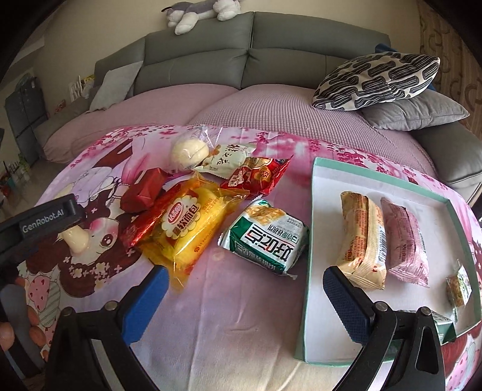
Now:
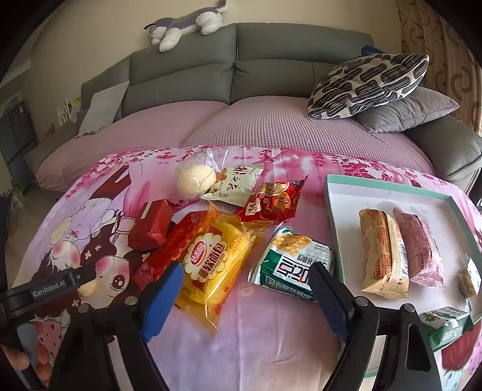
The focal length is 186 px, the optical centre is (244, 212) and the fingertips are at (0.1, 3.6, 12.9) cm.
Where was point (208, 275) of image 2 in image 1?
[180, 232]
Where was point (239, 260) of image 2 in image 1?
[211, 223]
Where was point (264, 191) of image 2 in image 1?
[248, 165]
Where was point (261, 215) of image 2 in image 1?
[243, 187]
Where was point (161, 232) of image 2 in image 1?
[149, 196]
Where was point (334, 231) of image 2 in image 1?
[311, 208]
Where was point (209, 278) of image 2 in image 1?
[180, 235]
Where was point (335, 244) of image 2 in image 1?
[310, 221]
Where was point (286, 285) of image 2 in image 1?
[252, 253]
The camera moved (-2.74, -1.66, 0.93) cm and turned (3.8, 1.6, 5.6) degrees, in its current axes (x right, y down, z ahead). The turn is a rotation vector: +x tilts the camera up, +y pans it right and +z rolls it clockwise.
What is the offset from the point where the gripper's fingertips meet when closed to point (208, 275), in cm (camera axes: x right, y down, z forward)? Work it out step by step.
Same point in image 1: (180, 232)
Lens distortion: small
Without the rotation = (180, 232) rotated by (-3.8, -1.6, -5.6) degrees = (176, 251)
Parallax in x = 176 - 208 = -32 px
Pixels from centre = 176 - 244 = -68 px
Depth = (focal length * move right - pixels from centre * move ahead) / parallax = (186 * (-2.74) - (-68) * 0.93) / (-32) = (-509.64 - (-63.24)) / (-32) = -446.4 / (-32) = 13.9 cm
Right of the camera ~ -2.8 cm
Down from the camera ~ 5.0 cm
Offset = (right, down, depth) - fingertips = (-2.8, 5.0, 13.9) - (0.1, 3.6, 12.9) = (-2.9, 1.4, 1.0) cm
Between the fingers? maybe
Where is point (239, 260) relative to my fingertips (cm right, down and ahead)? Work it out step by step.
Same point in image 1: (211, 223)
Lens distortion: small
Without the rotation = (211, 223) rotated by (-3.8, -1.6, -5.6) degrees = (207, 239)
Parallax in x = 207 - 239 = -32 px
Pixels from centre = 207 - 244 = -37 px
Depth = (focal length * move right - pixels from centre * move ahead) / parallax = (186 * (-2.74) - (-37) * 0.93) / (-32) = (-509.64 - (-34.41)) / (-32) = -475.23 / (-32) = 14.9 cm
Right of the camera ~ -0.4 cm
Down from the camera ~ 4.0 cm
Offset = (right, down, depth) - fingertips = (-0.4, 4.0, 14.9) - (0.1, 3.6, 12.9) = (-0.5, 0.4, 2.0) cm
Between the fingers? no
